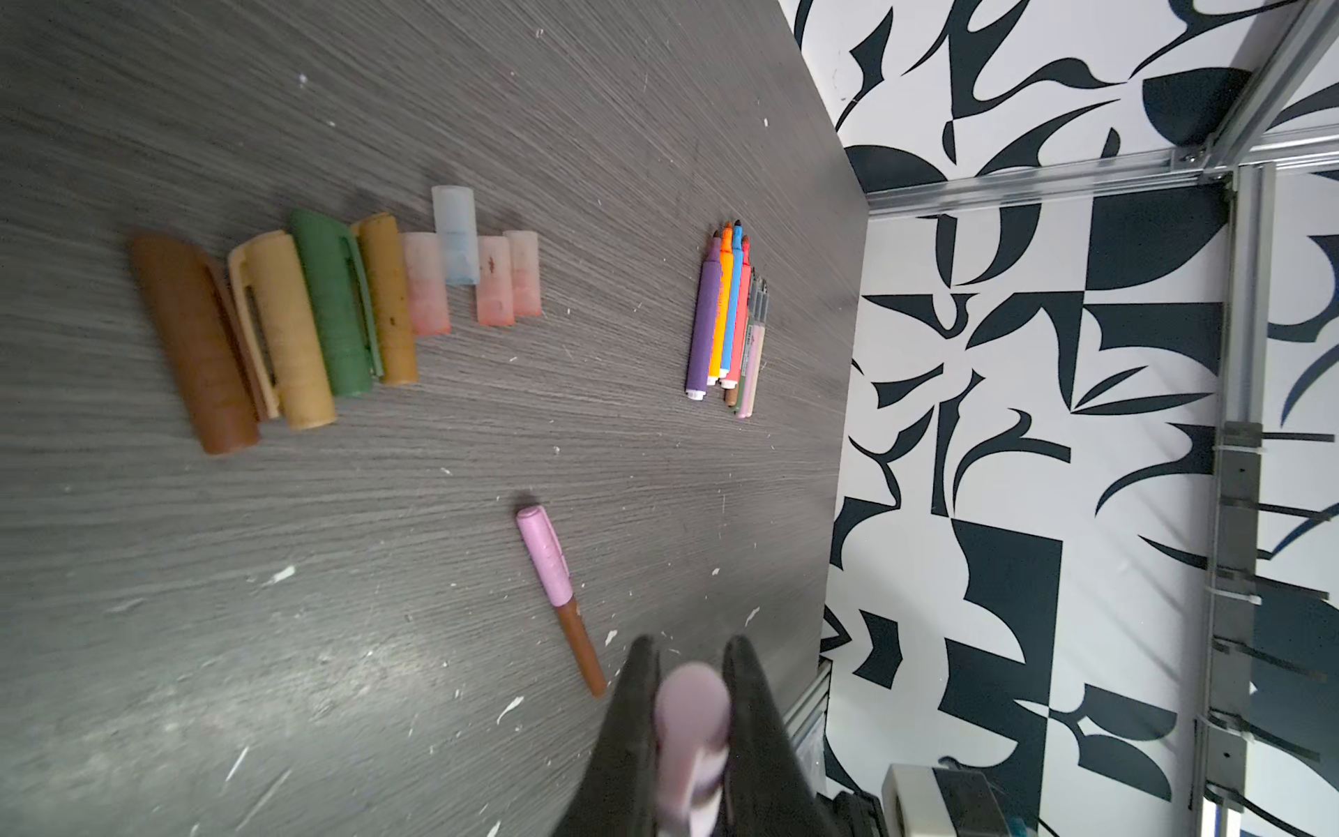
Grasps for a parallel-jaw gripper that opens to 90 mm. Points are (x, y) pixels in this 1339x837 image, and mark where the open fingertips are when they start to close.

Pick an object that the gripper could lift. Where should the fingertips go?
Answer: [[540, 635], [581, 588]]

